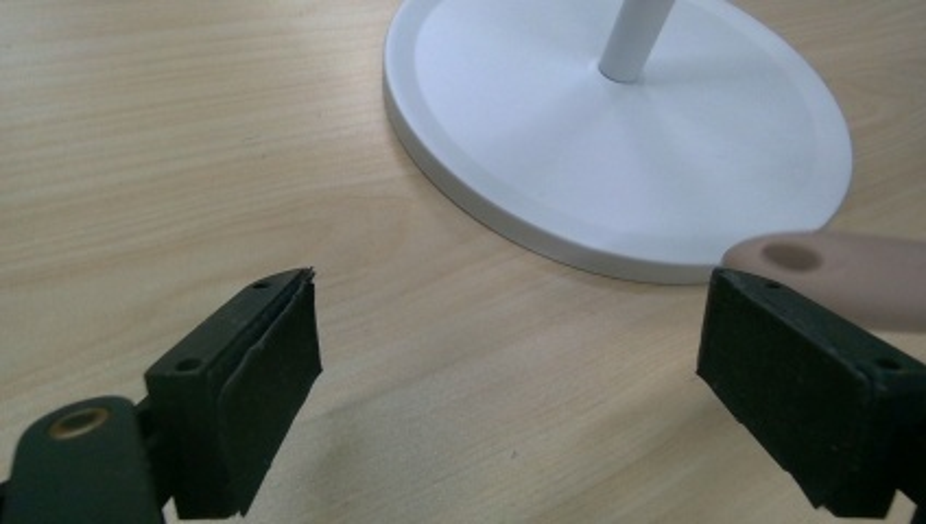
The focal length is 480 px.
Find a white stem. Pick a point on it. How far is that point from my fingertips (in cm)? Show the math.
Where the fingertips would meet: pixel (503, 293), depth ≈ 11.4 cm
White stem: pixel (638, 49), depth ≈ 19.6 cm
Forward = object depth − fingertip depth = 19.6 − 11.4 = 8.2 cm
Right of the fingertips ≈ 6.3 cm
Down from the fingertips ≈ -9.6 cm
Straight-line distance = √(forward² + right² + down²) = √(8.2² + 6.3² + (-9.6)²) = 14.1 cm
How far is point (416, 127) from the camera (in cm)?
17.7
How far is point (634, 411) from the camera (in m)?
0.142
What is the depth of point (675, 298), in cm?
16.5
